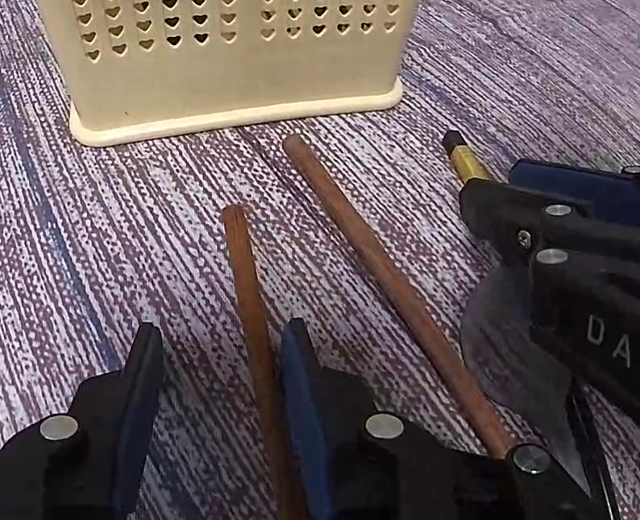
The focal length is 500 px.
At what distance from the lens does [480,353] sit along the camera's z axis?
13.8 centimetres

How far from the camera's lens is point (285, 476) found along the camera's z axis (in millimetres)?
113

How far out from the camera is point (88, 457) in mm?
69

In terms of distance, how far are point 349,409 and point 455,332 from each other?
6.3 cm

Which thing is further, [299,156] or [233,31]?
[299,156]

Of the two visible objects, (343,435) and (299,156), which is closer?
(343,435)

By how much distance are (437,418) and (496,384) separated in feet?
0.070

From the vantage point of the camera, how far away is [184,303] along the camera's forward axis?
0.443 ft

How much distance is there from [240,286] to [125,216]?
0.149 ft

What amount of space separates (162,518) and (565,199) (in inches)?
5.12

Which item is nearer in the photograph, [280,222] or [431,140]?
[280,222]

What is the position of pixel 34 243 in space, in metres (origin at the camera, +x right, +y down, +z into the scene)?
(-0.089, -0.004, 0.137)

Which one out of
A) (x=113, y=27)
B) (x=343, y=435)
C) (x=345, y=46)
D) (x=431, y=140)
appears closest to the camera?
(x=343, y=435)

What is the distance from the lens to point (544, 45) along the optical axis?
24.1cm

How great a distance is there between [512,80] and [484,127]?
0.150 ft

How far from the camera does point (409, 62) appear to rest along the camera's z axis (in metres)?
0.211

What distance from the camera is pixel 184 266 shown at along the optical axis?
0.141 m

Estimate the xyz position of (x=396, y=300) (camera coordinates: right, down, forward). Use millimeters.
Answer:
(23, 12, 143)

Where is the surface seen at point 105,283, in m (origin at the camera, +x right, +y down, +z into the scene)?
(-0.062, 0.008, 0.134)

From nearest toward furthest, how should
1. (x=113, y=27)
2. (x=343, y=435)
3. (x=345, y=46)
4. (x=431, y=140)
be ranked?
1. (x=343, y=435)
2. (x=113, y=27)
3. (x=345, y=46)
4. (x=431, y=140)

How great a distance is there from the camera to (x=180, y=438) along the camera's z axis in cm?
11.5

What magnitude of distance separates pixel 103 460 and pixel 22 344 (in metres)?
0.071

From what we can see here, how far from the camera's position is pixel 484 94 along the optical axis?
0.674 feet
